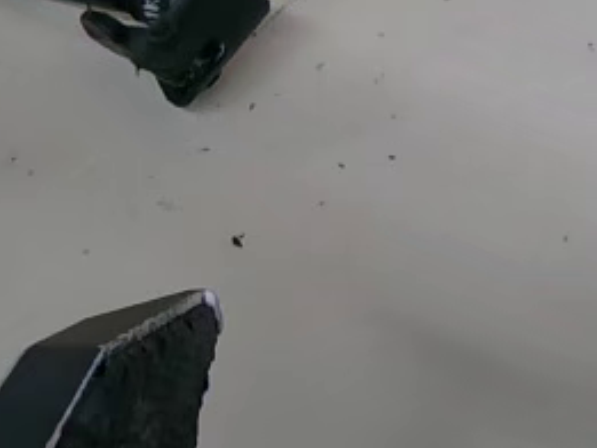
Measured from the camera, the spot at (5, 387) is 7.4 centimetres away.
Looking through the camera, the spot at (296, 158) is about 20.0 centimetres away.
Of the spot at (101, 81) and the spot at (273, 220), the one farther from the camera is the spot at (101, 81).
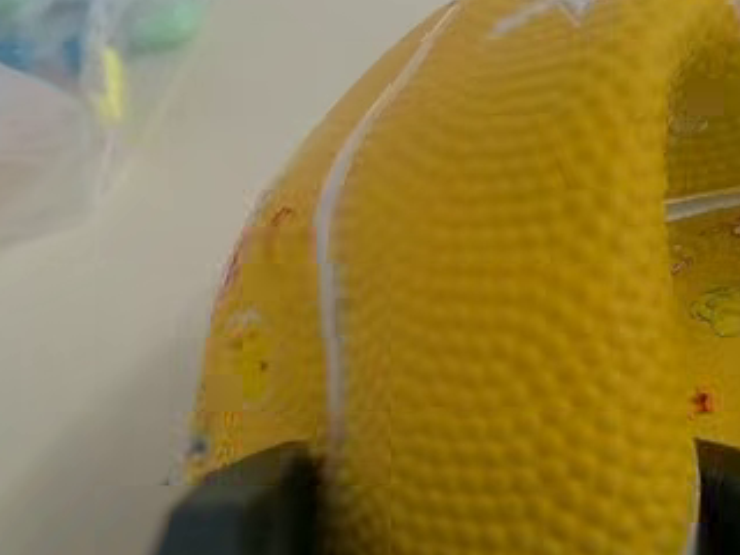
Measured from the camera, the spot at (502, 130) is 8.1 centimetres away.
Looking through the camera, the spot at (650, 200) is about 7.7 centimetres away.
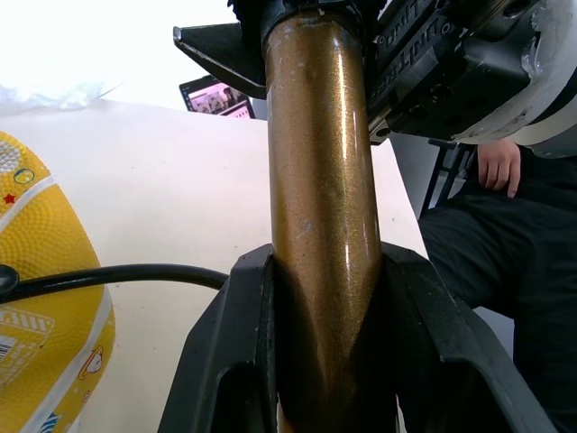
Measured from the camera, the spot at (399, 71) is 11.3 centimetres away.
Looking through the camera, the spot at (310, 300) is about 7.4 centimetres away.
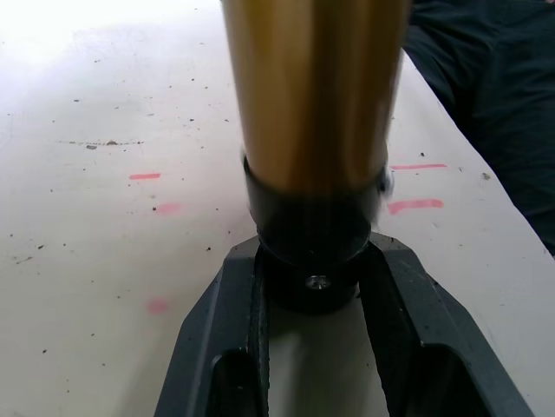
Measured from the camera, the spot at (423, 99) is 17.5 centimetres away.
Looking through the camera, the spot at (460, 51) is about 56.5 centimetres away.
